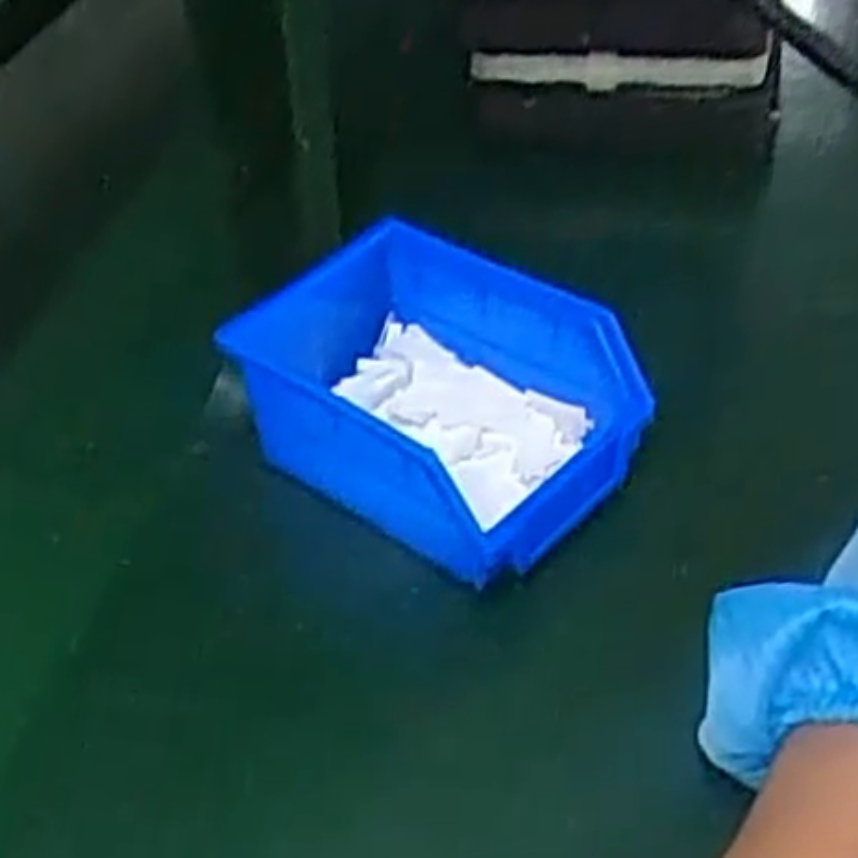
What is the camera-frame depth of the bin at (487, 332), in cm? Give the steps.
Edge pixels: (279, 290), (613, 493)
True span across the view ≈ 15.9 cm
Span in the image = √((613 - 279)² + (493 - 290)²) = 391 px
Focal length ≈ 1330 px
Depth = focal length · true span / span in the image = 1330 · 15.9 / 391 = 54.1 cm
